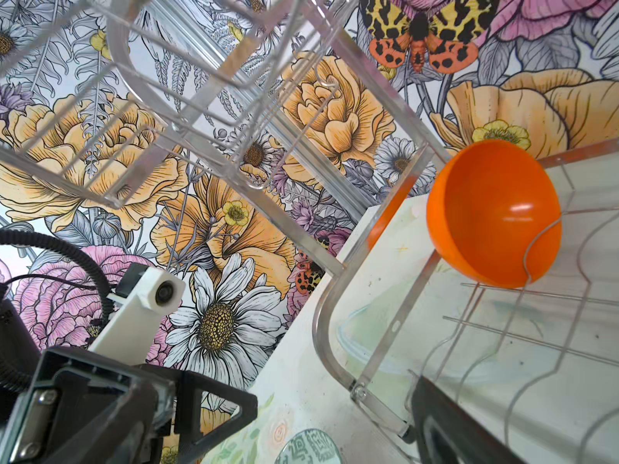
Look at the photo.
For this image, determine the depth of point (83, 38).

Maybe 506 mm.

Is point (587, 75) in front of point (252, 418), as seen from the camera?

No.

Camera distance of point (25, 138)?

I'd say 459 mm.

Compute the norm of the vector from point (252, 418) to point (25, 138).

Just about 654 mm.

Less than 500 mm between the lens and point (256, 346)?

No.

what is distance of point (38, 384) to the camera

Its depth is about 115 mm.

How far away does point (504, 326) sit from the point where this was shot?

The depth is 265 mm.

